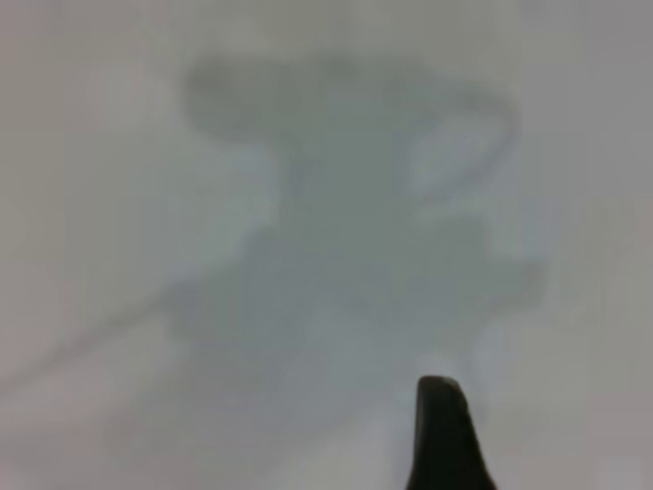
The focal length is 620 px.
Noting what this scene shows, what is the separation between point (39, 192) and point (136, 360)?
0.244 feet

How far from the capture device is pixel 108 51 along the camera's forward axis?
221mm

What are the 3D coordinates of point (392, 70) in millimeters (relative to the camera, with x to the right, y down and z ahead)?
(28, -70, 244)

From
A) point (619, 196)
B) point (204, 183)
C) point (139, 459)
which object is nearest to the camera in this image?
point (204, 183)

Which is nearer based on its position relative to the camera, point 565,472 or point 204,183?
point 204,183

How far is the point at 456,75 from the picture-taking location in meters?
0.251

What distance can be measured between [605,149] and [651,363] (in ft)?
0.366

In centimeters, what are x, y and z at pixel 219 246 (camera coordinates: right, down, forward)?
(-4.0, -0.1, 24.5)

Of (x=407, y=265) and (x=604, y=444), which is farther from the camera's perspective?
(x=604, y=444)

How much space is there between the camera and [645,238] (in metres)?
0.288

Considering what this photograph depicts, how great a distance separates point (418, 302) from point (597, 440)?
12.5 centimetres

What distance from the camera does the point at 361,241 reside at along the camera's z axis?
0.258 metres

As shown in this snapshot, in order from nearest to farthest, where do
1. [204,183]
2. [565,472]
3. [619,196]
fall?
[204,183]
[619,196]
[565,472]

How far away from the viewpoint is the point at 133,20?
22.0 centimetres

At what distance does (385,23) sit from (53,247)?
5.93 inches

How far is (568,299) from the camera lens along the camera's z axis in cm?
28.7

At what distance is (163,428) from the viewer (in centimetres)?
25.8

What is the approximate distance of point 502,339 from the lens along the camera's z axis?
284 millimetres

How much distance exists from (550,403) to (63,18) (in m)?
0.263

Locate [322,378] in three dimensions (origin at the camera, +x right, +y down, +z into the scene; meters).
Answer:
(0.001, 0.055, 0.269)

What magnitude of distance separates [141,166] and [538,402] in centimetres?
20.9

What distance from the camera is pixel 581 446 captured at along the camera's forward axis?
30.9 cm

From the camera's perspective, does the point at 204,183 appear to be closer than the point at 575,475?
Yes
